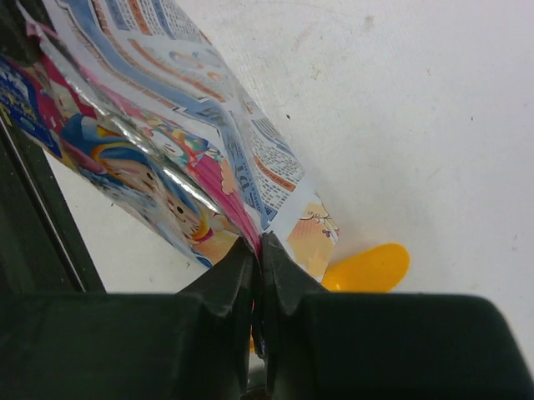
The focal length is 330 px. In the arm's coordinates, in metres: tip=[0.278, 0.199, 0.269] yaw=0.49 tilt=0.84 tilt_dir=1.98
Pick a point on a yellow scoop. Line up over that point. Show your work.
Yellow scoop: at (373, 271)
Spot straight below the gripper: (242, 206)
Gap right in the image ≈ 0.153 m
Gap up in the image ≈ -0.075 m
Image right, in the arm's axes = (cos(yaw), sin(yaw)) = (cos(0.49), sin(0.49)) = (0.882, 0.471)
Image up, in the arm's axes = (-sin(yaw), cos(yaw)) = (-0.471, 0.882)
Move = gap right × image right + gap up × image up = 0.153 × (0.882, 0.471) + (-0.075) × (-0.471, 0.882) = (0.170, 0.006) m
Target = tip + move = (0.278, 0.199) + (0.170, 0.006) = (0.448, 0.205) m
Length of the move = √(0.170² + 0.006²) = 0.170 m
Already lined up (within 0.02 m)? 0.170 ≥ 0.02, so no
